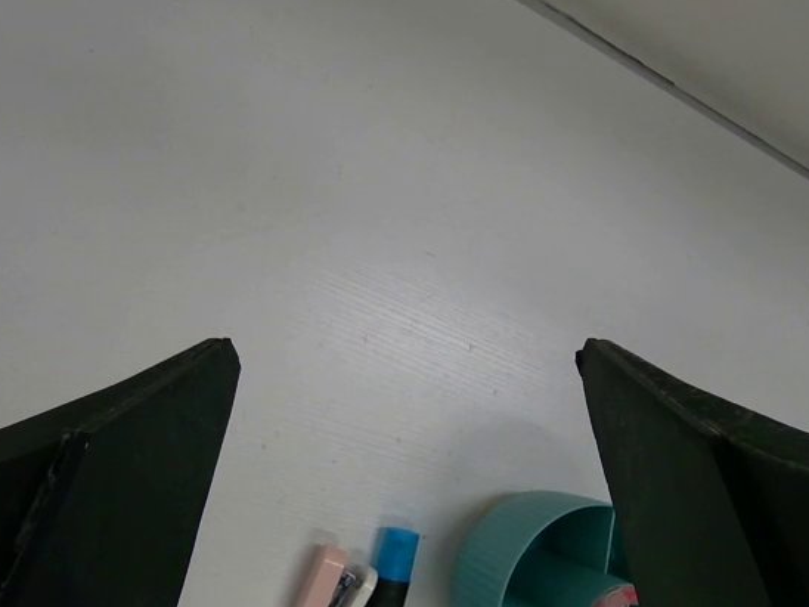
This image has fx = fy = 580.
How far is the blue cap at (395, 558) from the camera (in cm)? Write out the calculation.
Real size: about 3.4 cm
Edge pixels: (391, 579), (402, 529)
Size in pixels = sqrt((402 - 391)^2 + (579 - 529)^2) = 51 px
Depth = focal length * real size / size in pixels = 580 * 3.4 / 51 = 38.7 cm
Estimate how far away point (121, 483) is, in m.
0.095
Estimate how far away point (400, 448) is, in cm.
43.3
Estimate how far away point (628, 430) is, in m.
0.116
